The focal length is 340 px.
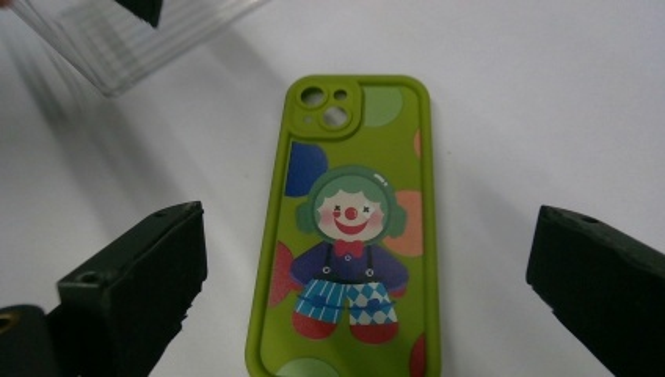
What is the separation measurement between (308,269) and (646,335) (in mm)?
107

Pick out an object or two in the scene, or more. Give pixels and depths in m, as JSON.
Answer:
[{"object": "green case", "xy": [350, 228], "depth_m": 0.150}]

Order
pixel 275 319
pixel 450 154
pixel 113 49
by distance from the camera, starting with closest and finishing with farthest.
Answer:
pixel 275 319 → pixel 450 154 → pixel 113 49

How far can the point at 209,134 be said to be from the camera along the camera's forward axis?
19.1cm

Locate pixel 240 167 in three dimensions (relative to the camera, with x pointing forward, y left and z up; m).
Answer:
(0.180, 0.048, 0.011)

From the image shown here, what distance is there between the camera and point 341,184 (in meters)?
0.159

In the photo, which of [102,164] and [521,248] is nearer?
[521,248]

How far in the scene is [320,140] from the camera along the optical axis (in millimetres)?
169

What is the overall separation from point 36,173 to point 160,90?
0.271 feet

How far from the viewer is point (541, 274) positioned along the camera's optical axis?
8.4cm

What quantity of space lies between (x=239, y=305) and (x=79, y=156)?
0.132 meters

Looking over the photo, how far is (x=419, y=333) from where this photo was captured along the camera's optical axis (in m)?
0.131

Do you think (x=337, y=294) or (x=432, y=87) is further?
(x=432, y=87)

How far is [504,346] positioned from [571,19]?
18.9 centimetres

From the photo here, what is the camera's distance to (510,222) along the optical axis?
0.155m

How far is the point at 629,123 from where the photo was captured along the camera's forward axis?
0.557ft

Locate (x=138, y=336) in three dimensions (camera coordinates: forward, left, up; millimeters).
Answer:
(62, 35, -27)

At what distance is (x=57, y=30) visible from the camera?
238 millimetres
